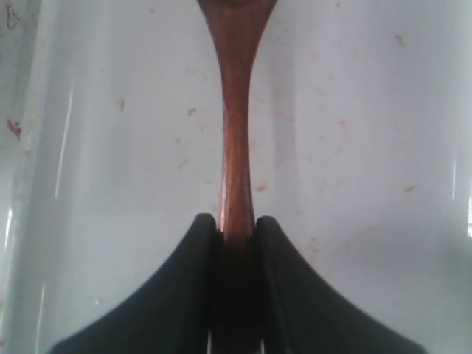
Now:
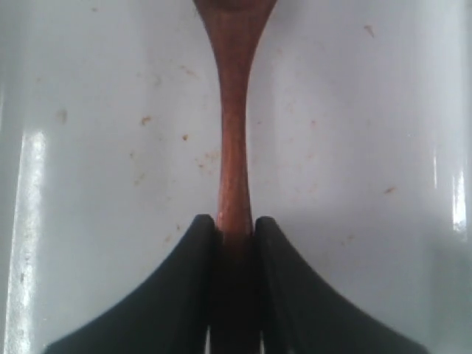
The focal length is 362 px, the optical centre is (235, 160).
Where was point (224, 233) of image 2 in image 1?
moved
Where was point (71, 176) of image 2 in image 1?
[130, 160]
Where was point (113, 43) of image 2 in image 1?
[172, 43]
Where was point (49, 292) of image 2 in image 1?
[107, 260]
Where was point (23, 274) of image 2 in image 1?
[85, 243]
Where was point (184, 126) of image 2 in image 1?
hidden
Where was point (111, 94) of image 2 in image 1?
[168, 90]
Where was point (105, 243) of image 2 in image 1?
[157, 221]
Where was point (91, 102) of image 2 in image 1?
[151, 96]
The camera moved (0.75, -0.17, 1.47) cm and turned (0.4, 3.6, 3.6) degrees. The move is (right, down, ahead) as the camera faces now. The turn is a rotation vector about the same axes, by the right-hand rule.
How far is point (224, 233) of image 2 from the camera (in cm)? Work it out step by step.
Same point in image 1: it moved, so can't triangulate
Depth by eye ≈ 9.9 cm
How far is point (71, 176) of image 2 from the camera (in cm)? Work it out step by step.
Same point in image 1: (130, 160)
Lens distortion: small
Corrected for the turn = (130, 160) rotated by (-0.4, -3.6, -3.6) degrees = (105, 170)
Shift in x = 105 - 71 = 34 px
Pixels from centre = 105 - 235 = -130 px
Depth = (focal length · move right - pixels from centre · move ahead) / shift = (362 · 0.75 - (-130) · 1.47) / 34 = (271.5 - (-191.1)) / 34 = 462.6 / 34 = 13.6 cm
